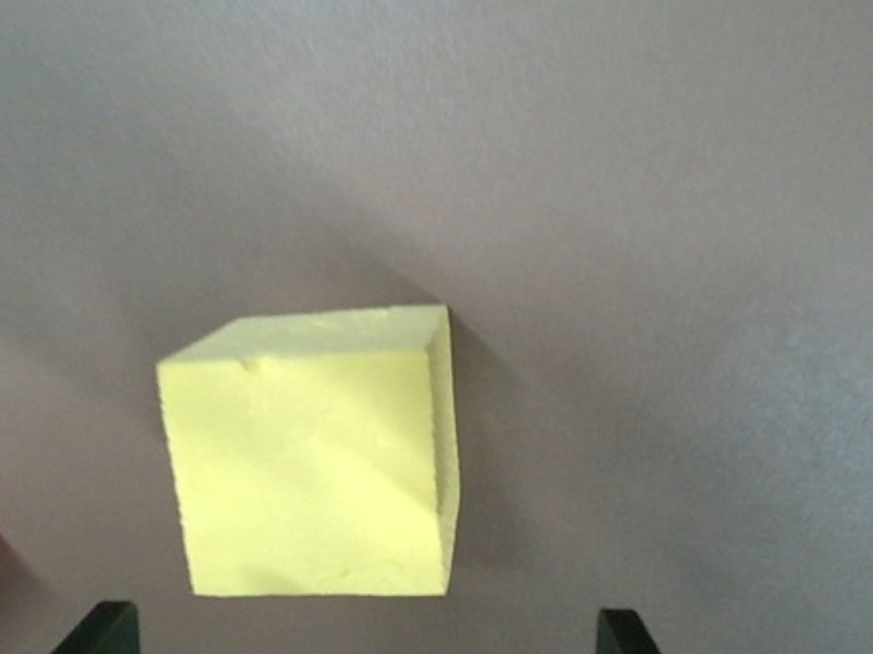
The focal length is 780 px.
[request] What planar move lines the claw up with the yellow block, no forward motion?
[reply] Left: 1 cm, up: 5 cm.
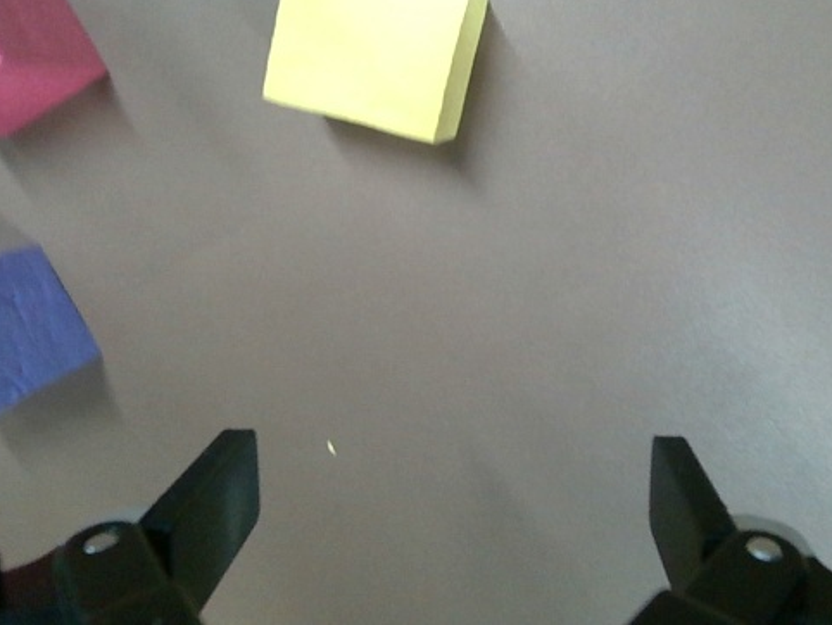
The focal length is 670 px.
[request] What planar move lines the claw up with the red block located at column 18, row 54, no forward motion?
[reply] Left: 16 cm, up: 11 cm.
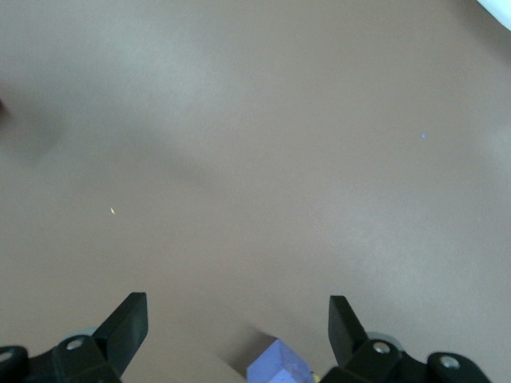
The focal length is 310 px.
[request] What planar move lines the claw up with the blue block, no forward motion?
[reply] Right: 3 cm, down: 15 cm.
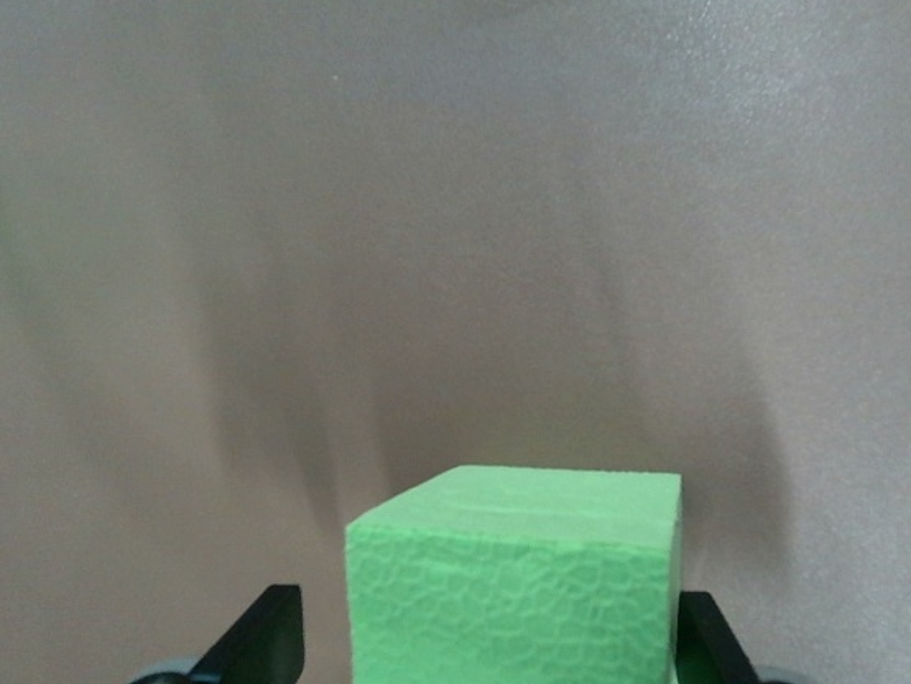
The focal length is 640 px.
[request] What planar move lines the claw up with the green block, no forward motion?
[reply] Right: 1 cm, up: 3 cm.
